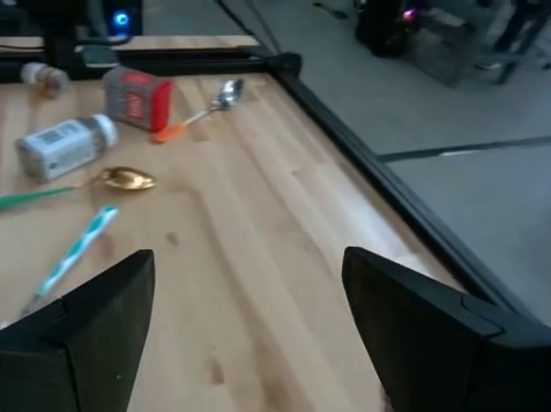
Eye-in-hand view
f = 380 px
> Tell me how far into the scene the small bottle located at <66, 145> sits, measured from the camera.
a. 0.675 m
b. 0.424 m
b.
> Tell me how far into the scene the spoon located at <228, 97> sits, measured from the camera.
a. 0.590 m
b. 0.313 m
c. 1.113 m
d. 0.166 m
a.
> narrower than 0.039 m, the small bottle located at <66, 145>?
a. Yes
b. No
b.
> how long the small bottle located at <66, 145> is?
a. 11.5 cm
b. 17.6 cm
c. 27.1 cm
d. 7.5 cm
a.
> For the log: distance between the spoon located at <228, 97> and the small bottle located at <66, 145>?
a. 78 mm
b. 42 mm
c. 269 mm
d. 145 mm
c.
